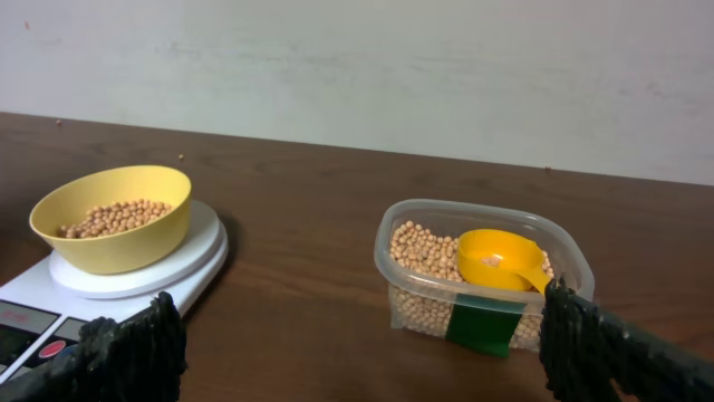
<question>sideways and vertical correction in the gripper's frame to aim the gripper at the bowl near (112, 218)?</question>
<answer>left: 22.7 cm / down: 8.4 cm</answer>
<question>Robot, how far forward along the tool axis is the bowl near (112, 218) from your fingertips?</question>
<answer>~22.3 cm</answer>
